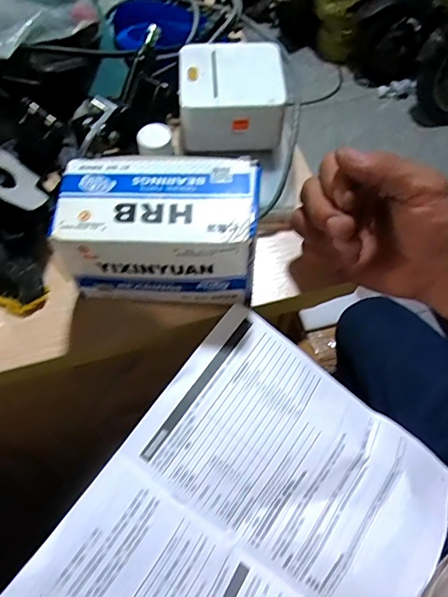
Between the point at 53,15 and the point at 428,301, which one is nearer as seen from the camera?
the point at 428,301

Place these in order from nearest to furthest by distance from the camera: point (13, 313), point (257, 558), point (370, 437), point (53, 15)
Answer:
point (257, 558) → point (370, 437) → point (13, 313) → point (53, 15)

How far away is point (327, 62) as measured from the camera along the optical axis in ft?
5.29

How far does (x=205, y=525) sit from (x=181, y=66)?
37.1 cm

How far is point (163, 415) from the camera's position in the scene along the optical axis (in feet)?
1.03

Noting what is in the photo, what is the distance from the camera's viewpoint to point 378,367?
2.048 feet

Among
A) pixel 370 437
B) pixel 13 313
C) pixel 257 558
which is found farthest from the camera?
pixel 13 313

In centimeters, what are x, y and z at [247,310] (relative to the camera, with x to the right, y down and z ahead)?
(1.8, 0.9, 35.2)

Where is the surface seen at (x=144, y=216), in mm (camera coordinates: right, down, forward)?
(-53, -54, 301)

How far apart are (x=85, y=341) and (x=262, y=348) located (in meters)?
0.14

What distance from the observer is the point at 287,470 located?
313 mm

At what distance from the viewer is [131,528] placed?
275 millimetres

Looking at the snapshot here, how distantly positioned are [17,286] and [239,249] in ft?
0.62

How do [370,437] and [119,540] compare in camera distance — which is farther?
[370,437]

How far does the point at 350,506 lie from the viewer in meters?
0.31

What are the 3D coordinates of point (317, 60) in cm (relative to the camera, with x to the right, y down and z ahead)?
(32.5, -82.3, 157.9)

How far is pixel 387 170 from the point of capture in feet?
0.98

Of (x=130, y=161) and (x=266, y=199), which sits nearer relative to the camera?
(x=130, y=161)

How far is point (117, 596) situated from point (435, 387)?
41.5cm

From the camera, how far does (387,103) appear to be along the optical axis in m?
1.54

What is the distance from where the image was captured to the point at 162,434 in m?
0.31

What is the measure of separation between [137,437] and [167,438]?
0.066 ft

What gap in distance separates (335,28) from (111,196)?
1537 mm
